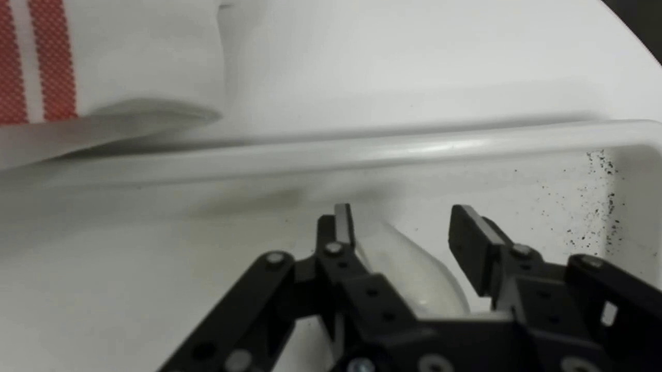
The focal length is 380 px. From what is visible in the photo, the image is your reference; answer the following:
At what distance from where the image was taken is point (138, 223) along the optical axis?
0.182 m

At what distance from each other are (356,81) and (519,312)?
13.9 centimetres

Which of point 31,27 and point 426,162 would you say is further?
point 426,162

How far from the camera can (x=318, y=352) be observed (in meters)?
0.206

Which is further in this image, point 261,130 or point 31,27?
point 261,130

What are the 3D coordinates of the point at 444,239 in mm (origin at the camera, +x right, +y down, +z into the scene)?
(64, 30, 214)

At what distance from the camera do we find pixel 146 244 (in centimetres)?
18.4

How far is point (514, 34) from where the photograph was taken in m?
0.213

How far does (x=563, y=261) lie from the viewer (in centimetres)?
23.0

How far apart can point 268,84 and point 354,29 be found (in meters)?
0.053

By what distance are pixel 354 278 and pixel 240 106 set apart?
119 millimetres

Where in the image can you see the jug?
(419,283)

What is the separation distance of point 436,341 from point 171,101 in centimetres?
12.2

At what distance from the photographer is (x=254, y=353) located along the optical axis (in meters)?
0.090

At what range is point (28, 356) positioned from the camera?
0.178m

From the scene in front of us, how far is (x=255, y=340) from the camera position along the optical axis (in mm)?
90

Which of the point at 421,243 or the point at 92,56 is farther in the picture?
the point at 421,243

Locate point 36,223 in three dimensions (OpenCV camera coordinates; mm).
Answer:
(-134, 17, 173)
